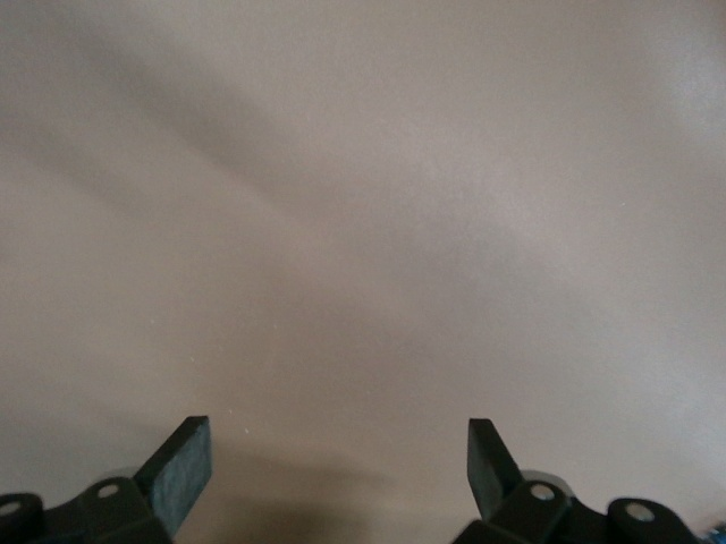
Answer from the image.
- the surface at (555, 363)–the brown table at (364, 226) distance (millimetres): 221
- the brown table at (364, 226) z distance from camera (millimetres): 308
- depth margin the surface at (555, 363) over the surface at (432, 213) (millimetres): 80
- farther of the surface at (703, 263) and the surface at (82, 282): surface at (703, 263)
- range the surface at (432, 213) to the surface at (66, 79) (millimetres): 235
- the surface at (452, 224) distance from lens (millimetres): 318
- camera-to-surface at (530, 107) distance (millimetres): 289
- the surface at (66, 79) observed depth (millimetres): 244
